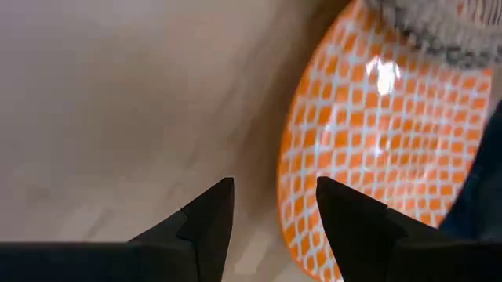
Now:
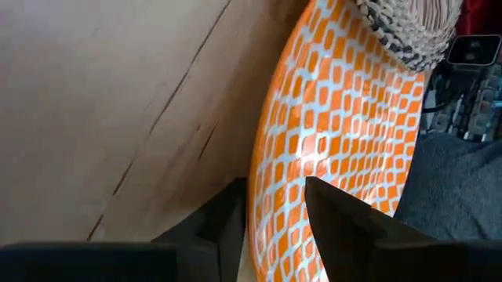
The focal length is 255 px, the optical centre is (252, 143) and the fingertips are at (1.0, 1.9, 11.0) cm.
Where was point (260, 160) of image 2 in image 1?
[289, 148]
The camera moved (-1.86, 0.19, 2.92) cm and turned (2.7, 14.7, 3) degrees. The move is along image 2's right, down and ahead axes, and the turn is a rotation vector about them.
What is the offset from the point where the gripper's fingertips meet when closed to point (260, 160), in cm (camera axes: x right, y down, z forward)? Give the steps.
Match in image 1: (289, 148)
Lens distortion: small
Without the rotation = (289, 148) rotated by (-2.7, -14.7, -3) degrees = (224, 160)
Parallax in x = 224 - 260 = -36 px
Pixels from centre = 224 - 252 = -28 px
Depth = (focal length * move right - pixels from centre * move ahead) / parallax = (255 * (-1.86) - (-28) * 2.92) / (-36) = (-474.3 - (-81.76)) / (-36) = -392.54 / (-36) = 10.9 cm
Right of the camera = (x - centre x) * depth / focal length = (260 - 252) * 10.9 / 255 = 0.3 cm
Down from the camera = (y - centre y) * depth / focal length = (160 - 143) * 10.9 / 255 = 0.7 cm
From the fingertips = (right, down, depth) - fingertips = (0.3, 0.7, 10.9) - (1.0, 1.9, 11.0) = (-0.7, -1.2, -0.1) cm
Between the fingers? maybe
